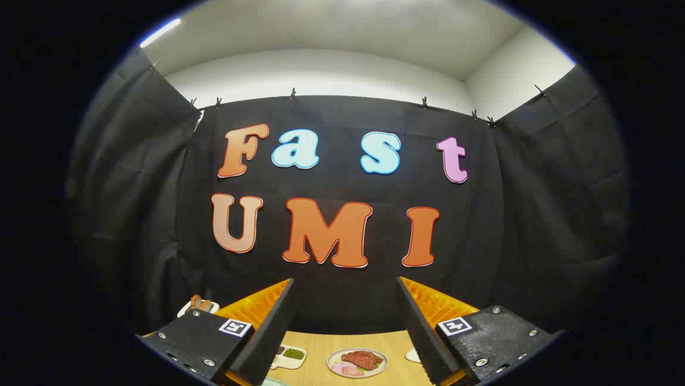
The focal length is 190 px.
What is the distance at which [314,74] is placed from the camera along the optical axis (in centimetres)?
143.3

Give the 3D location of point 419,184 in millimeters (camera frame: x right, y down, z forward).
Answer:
(354, -46, 847)

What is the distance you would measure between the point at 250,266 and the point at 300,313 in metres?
0.35

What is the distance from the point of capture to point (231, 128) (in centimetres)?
97.5

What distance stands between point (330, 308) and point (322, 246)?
0.34 m

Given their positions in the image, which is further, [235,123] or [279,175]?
[235,123]

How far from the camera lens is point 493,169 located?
2.747ft

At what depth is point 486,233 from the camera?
0.78 m

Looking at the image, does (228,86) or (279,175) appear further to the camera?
(228,86)

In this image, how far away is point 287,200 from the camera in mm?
844

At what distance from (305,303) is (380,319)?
363mm

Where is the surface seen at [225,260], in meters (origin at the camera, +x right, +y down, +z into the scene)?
(-0.601, 0.384, 0.808)

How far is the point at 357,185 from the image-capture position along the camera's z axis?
849 mm

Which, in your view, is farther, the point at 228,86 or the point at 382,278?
the point at 228,86

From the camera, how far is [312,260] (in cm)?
78.0

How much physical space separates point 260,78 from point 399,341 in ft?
7.35

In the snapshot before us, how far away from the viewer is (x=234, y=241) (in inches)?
32.22
